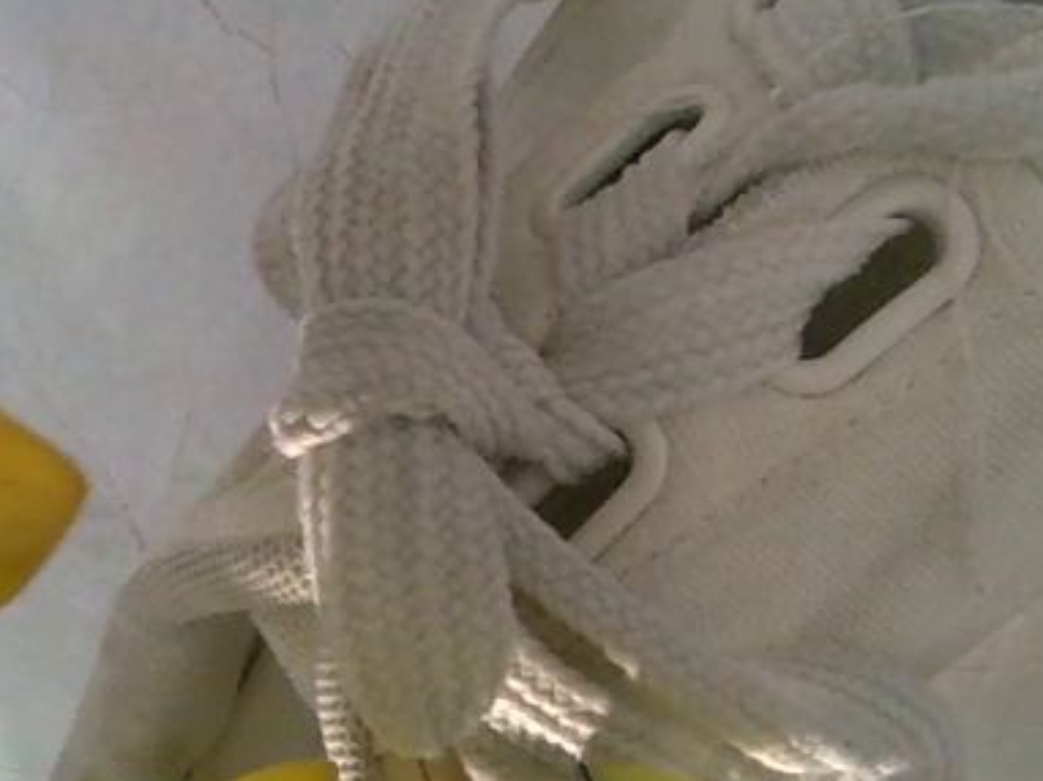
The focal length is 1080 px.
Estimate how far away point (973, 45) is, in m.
0.10
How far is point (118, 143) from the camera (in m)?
0.23
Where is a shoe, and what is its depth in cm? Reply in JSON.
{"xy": [877, 241], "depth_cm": 9.7}
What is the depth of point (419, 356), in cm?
8.3
